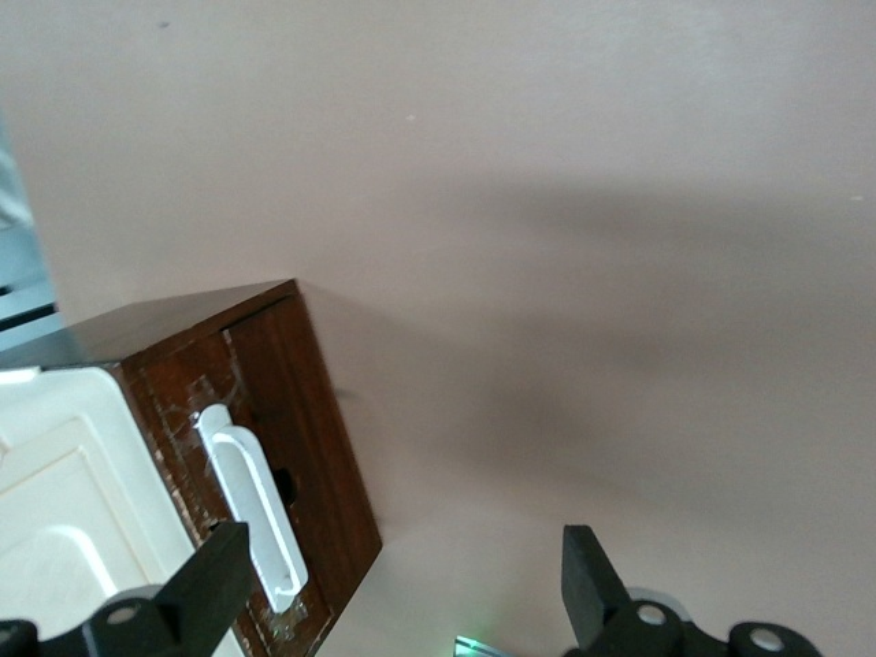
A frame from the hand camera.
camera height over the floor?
436 mm

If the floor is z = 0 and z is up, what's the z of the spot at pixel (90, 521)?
269 mm

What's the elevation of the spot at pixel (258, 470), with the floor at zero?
165 mm

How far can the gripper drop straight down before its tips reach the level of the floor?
323 mm

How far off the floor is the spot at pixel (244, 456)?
165 mm

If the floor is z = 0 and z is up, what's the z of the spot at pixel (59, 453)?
266 mm

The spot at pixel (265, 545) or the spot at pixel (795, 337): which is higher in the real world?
the spot at pixel (265, 545)

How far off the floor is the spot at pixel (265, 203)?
0 mm

